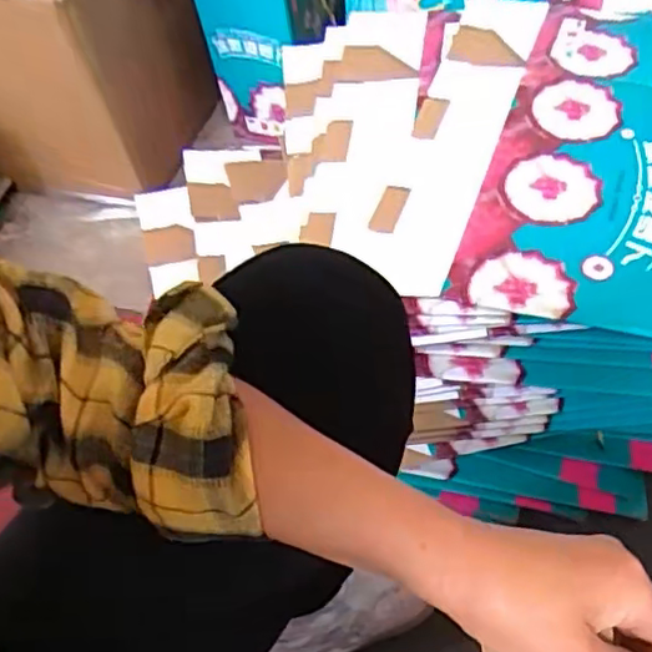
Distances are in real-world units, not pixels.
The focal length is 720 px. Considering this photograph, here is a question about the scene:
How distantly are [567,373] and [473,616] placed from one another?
480mm

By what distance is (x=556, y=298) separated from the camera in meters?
0.622

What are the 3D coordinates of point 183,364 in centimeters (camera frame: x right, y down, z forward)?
(-5.3, 2.0, 32.4)

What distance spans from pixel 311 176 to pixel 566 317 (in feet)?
1.090

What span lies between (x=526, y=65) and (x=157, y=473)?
0.681 metres

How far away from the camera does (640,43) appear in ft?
2.722

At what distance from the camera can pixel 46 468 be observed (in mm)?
349

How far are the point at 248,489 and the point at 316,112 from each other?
682mm

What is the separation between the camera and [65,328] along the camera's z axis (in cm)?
34.3

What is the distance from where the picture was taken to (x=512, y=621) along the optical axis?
0.849 feet

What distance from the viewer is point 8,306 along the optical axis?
0.342 metres

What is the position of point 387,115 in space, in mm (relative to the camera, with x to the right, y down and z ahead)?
(80, -220, 850)

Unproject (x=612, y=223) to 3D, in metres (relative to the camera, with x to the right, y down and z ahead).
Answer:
(0.274, -0.097, 0.665)

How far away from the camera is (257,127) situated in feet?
4.579

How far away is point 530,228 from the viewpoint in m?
0.679

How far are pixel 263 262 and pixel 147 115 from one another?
1.204 metres

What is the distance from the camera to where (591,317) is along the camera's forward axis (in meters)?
0.610
